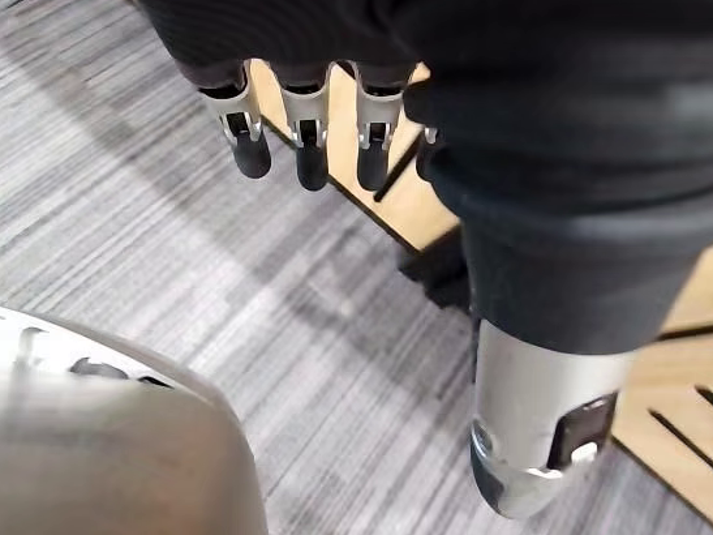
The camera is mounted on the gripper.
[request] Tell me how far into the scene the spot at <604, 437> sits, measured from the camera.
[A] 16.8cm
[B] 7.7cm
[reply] B
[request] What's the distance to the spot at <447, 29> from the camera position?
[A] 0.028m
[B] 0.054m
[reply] B
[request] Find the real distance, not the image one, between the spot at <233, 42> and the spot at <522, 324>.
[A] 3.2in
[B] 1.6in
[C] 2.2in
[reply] A
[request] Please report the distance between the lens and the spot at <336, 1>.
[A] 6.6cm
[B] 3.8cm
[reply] A
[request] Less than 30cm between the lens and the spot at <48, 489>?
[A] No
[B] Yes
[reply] B
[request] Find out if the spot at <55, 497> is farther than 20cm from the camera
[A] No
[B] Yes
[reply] A
